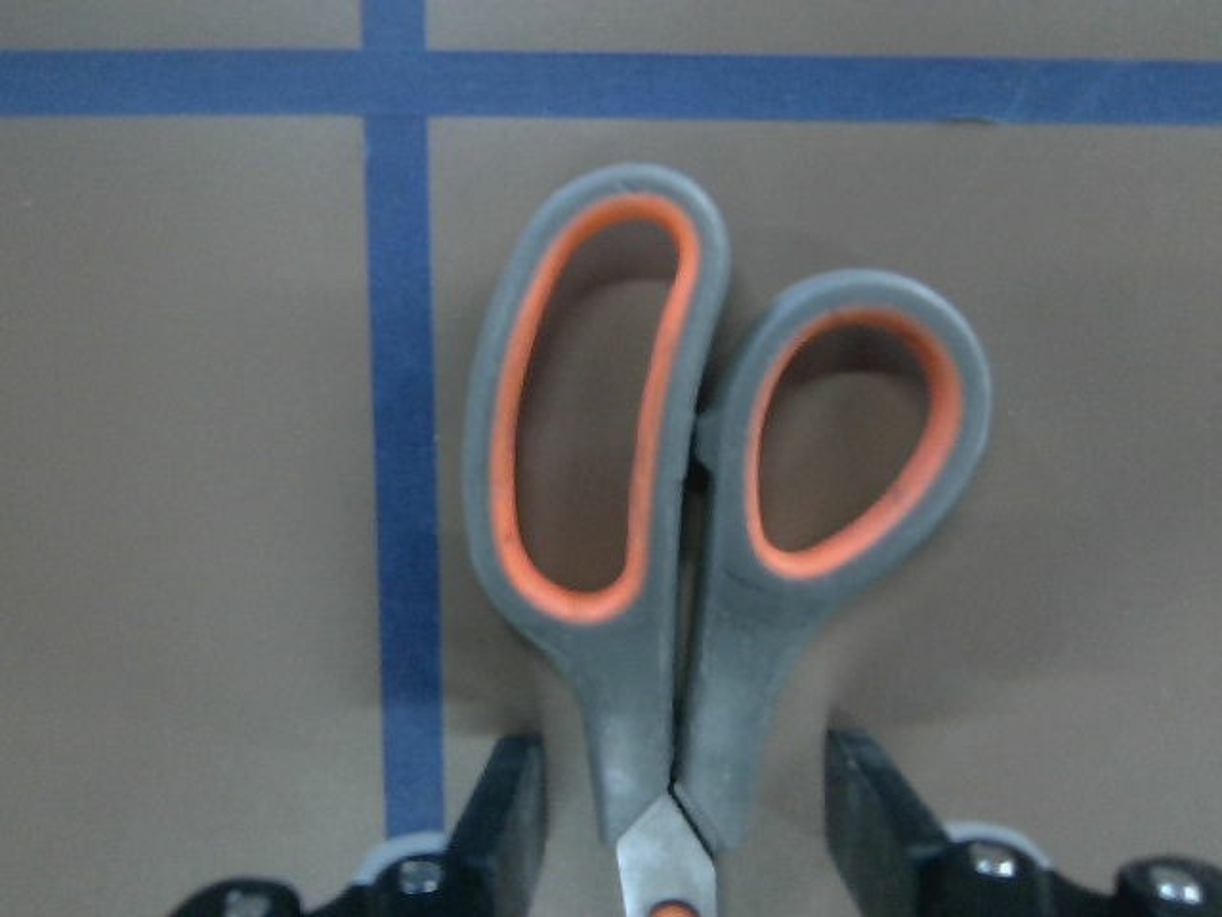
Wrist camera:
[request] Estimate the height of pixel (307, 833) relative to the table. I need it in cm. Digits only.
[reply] 0.0
